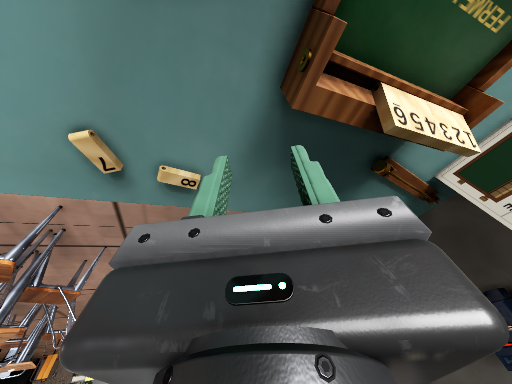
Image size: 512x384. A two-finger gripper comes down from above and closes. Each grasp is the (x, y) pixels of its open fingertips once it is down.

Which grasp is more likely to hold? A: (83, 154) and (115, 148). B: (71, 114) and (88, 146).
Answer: A

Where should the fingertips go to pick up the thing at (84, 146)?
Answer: [[77, 150], [116, 147]]

